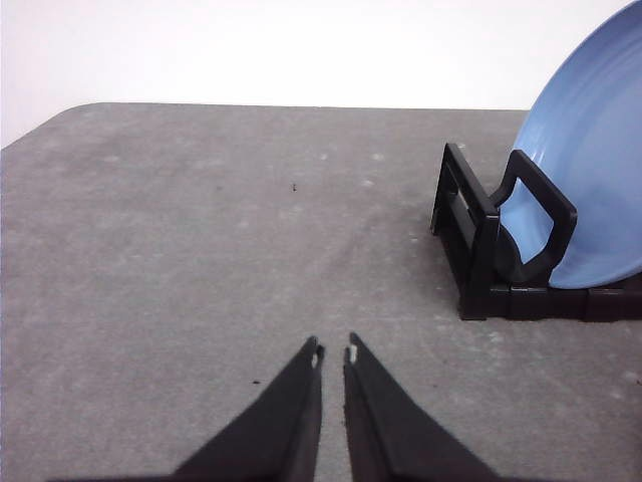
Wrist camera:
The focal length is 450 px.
Prompt: Depth order question: does the point at <218, 405> come after the point at <322, 254> going away from the camera? Return JSON.
Response: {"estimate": false}

Prompt: Is the separation between the point at <42, 360> and the camera under 11cm? Return JSON.
Response: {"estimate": false}

Prompt: The point at <446, 184>: less than 79cm from camera? Return JSON.
Response: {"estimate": true}

Prompt: How far is the point at <491, 139> from me, looking through this camera, in centimeters? Return JSON.
Response: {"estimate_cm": 60.1}

